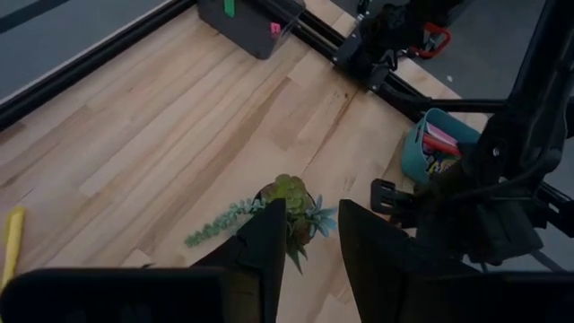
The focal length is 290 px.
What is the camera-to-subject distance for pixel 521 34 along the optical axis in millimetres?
2894

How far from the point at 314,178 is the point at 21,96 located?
466 mm

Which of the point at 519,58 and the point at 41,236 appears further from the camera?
the point at 519,58

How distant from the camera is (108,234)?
398 mm

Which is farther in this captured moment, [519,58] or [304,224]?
[519,58]

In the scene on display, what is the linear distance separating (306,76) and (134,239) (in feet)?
1.470

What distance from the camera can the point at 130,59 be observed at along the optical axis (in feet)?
1.685

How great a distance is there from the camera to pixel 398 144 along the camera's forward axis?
634 millimetres

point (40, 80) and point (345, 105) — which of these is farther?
point (345, 105)

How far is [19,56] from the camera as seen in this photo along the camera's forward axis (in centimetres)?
125.8

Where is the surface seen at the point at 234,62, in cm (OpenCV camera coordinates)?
(-10.9, -20.5, 58.3)

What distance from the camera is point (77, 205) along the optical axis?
1.312 ft

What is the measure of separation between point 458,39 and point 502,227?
2.751m

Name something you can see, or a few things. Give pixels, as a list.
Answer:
- plant [291,194]

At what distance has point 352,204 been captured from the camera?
0.323ft

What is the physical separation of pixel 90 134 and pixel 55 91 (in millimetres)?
87

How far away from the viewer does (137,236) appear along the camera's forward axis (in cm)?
40.9

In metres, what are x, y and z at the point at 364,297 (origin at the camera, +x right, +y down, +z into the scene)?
(0.021, 0.037, 0.080)
